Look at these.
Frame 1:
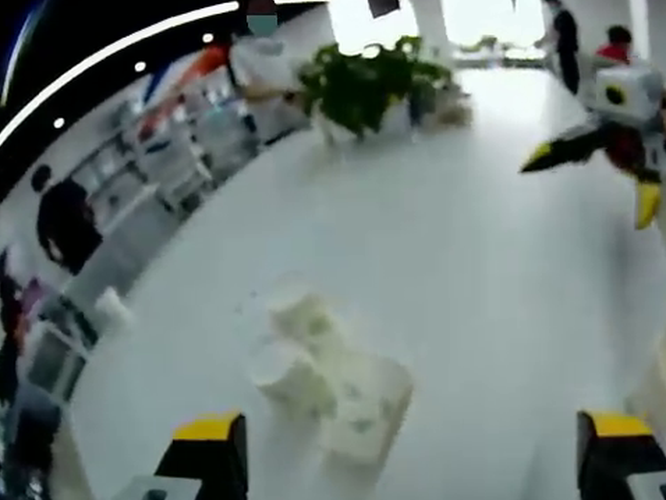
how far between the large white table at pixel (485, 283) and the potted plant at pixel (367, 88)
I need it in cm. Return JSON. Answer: {"value_cm": 53.1}
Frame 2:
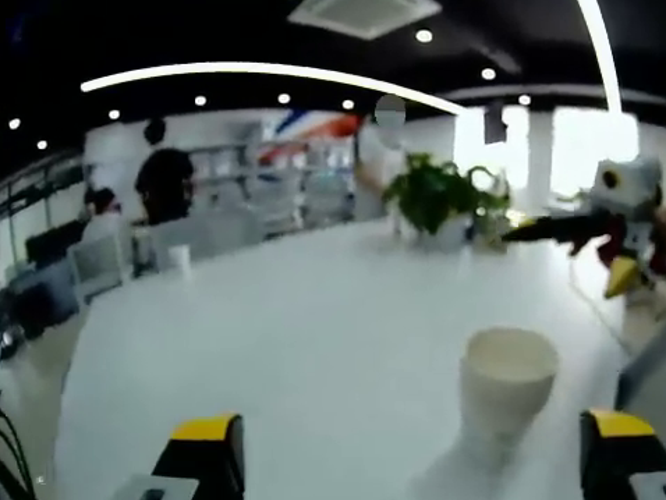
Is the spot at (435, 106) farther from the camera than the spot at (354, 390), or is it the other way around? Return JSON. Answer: {"value": "spot at (435, 106)"}
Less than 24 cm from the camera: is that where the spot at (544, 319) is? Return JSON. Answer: {"value": false}
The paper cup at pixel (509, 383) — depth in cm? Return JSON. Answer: {"value_cm": 14.8}
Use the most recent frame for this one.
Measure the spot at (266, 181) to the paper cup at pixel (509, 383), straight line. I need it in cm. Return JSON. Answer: {"value_cm": 542.3}
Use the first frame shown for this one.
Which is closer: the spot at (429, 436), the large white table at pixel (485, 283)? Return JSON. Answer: {"value": "spot at (429, 436)"}
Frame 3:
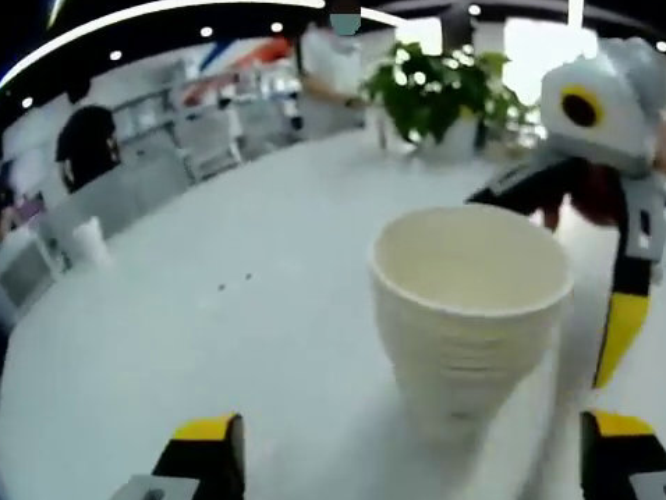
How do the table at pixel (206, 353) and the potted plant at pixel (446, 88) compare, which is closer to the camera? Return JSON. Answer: {"value": "table"}
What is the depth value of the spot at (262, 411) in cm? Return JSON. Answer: {"value_cm": 17.7}
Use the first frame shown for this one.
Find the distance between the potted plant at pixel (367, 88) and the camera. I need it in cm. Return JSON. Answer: {"value_cm": 61.7}
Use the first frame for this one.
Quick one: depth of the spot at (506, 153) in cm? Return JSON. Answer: {"value_cm": 51.8}
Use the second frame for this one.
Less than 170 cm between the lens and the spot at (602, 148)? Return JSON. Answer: {"value": false}
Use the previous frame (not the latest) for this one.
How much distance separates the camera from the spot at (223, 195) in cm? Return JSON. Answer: {"value_cm": 479.9}
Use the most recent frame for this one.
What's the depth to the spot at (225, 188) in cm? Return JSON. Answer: {"value_cm": 70.5}
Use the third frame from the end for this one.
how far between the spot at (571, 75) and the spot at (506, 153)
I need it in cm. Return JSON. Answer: {"value_cm": 303.2}
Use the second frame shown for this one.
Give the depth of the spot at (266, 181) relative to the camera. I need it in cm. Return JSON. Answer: {"value_cm": 523.3}
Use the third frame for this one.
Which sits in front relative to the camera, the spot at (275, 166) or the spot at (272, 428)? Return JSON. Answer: {"value": "spot at (272, 428)"}
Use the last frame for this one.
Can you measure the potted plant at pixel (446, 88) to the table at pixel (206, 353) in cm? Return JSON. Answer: {"value_cm": 60.5}
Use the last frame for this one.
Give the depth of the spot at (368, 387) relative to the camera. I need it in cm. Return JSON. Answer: {"value_cm": 18.0}
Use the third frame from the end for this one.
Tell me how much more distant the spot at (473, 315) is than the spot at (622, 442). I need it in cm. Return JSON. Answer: {"value_cm": 24.1}
